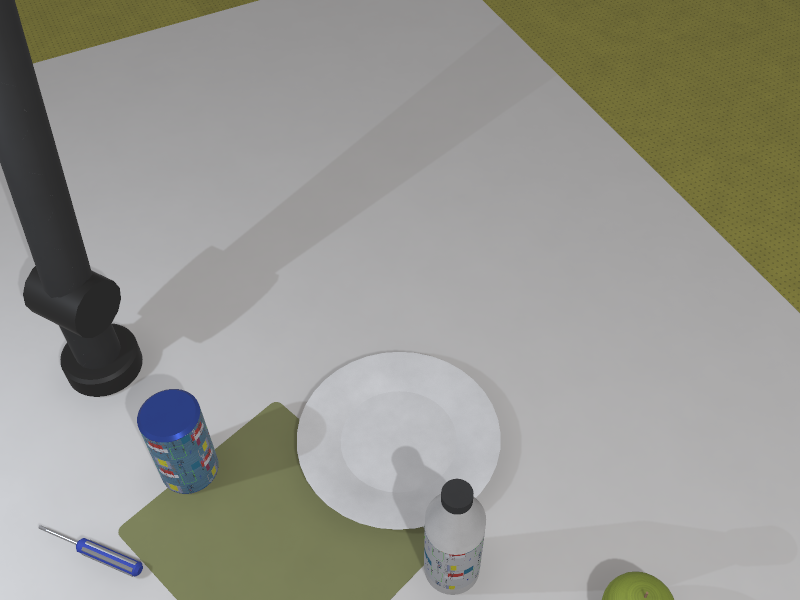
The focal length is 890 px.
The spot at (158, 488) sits 1019 millimeters from the camera.
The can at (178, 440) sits 925 millimeters from the camera.
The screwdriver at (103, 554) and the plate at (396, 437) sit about 345 millimeters from each other.
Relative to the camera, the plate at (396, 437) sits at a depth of 1052 millimeters.
